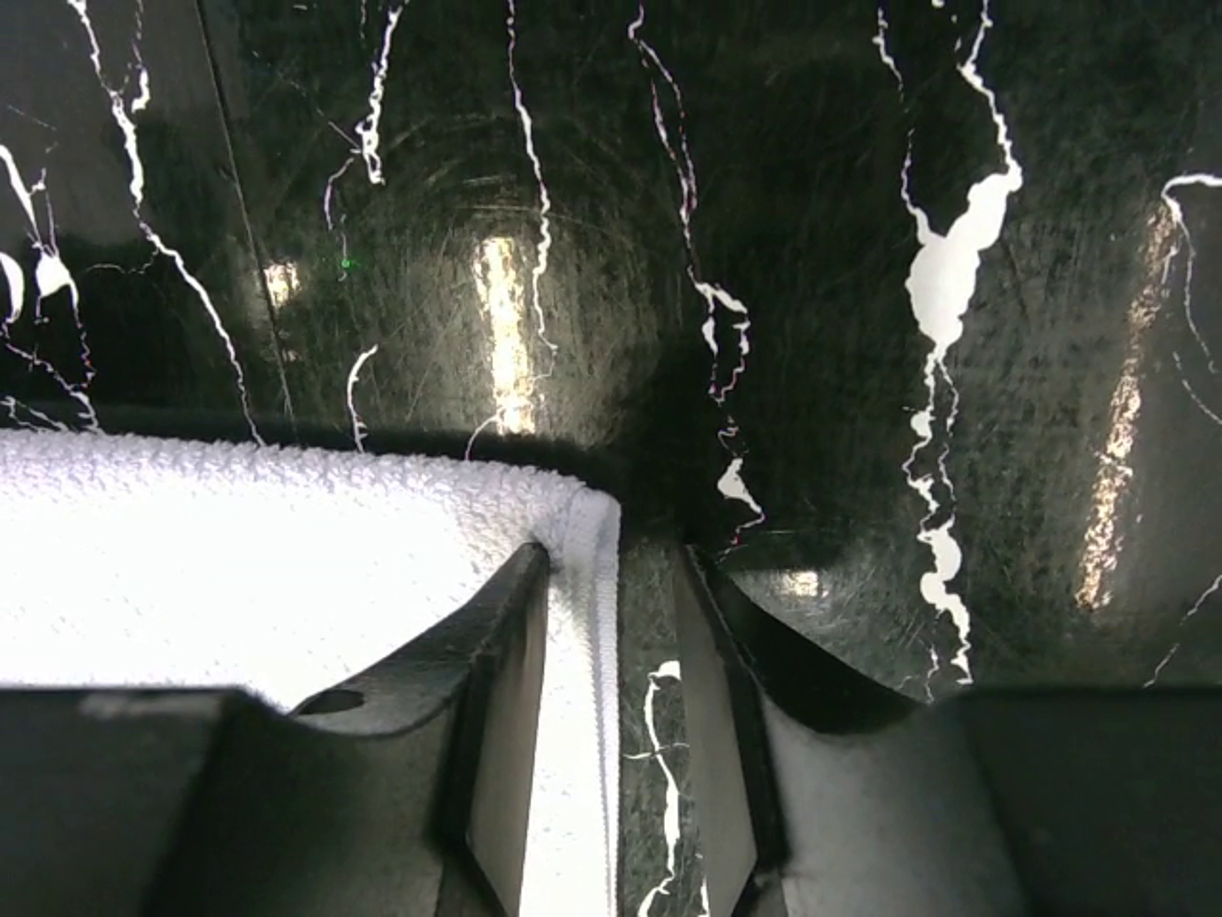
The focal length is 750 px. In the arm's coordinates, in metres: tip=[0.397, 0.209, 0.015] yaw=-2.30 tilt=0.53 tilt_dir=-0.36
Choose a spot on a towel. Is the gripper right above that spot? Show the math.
Towel: pixel (260, 568)
Going straight down, the gripper lands at: (610, 561)
Gap right in the picture ≈ -0.078 m
Gap up in the picture ≈ -0.008 m
Picture right, in the arm's axes = (cos(yaw), sin(yaw)) = (cos(-2.30), sin(-2.30)) = (-0.666, -0.746)
Picture up, in the arm's axes = (-sin(yaw), cos(yaw)) = (0.746, -0.666)
Move = gap right × picture right + gap up × picture up = -0.078 × (-0.666, -0.746) + (-0.008) × (0.746, -0.666) = (0.046, 0.064) m
New position = tip + move = (0.397, 0.209) + (0.046, 0.064) = (0.443, 0.273) m
Length of the move = √(0.046² + 0.064²) = 0.079 m
Lined up (within 0.02 m)? 0.079 ≥ 0.02, so no
